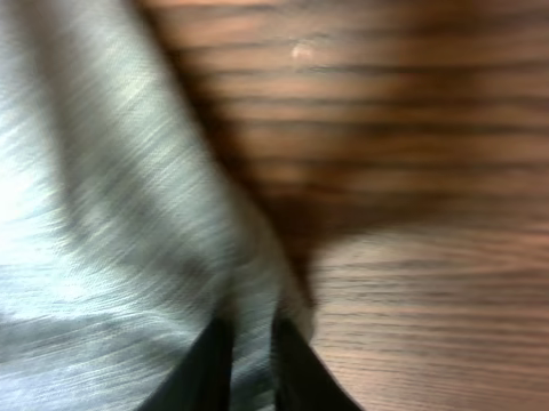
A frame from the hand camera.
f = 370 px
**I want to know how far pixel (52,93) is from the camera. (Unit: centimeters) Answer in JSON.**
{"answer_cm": 9.2}

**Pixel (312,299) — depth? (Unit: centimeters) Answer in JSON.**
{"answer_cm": 11.8}

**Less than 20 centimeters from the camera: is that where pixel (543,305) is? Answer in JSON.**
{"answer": true}

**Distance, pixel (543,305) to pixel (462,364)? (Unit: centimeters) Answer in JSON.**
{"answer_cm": 3.1}

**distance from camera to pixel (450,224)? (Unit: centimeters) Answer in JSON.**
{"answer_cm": 9.6}

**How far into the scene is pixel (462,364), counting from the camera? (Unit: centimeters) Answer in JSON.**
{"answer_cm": 11.8}

